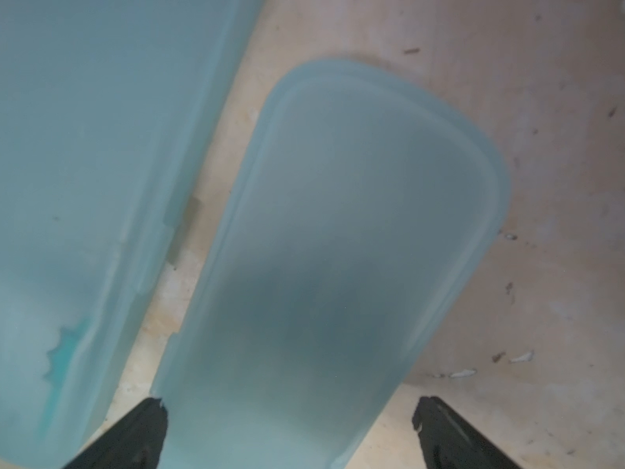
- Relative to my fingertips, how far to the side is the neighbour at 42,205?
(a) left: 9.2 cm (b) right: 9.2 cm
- a
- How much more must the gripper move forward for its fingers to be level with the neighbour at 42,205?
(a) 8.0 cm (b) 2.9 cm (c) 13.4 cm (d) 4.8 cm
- b
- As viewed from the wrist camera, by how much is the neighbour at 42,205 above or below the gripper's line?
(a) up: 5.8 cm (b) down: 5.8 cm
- a
